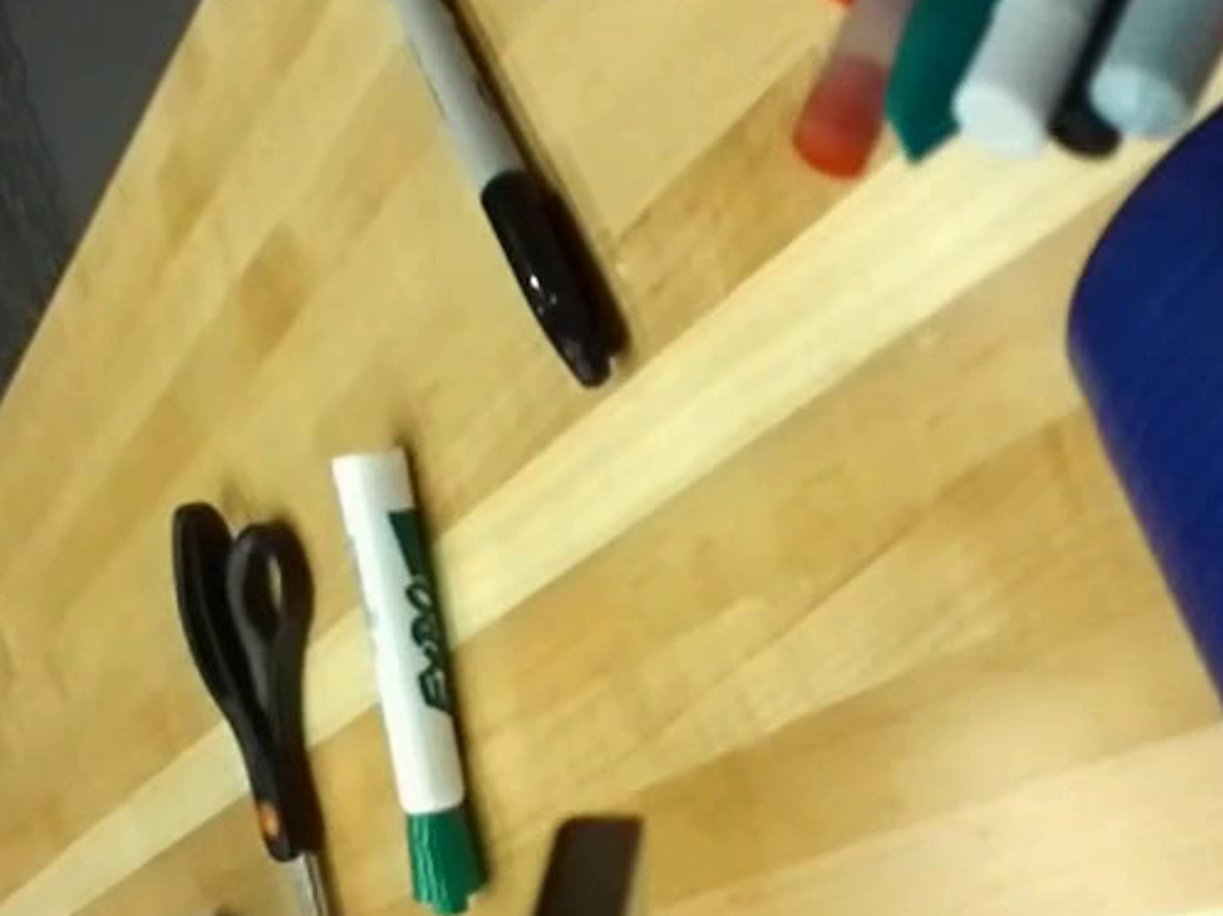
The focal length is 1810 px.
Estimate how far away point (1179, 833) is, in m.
0.28
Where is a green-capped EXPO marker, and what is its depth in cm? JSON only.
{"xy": [370, 474], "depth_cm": 44.7}
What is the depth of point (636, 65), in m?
0.35
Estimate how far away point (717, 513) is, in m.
0.36
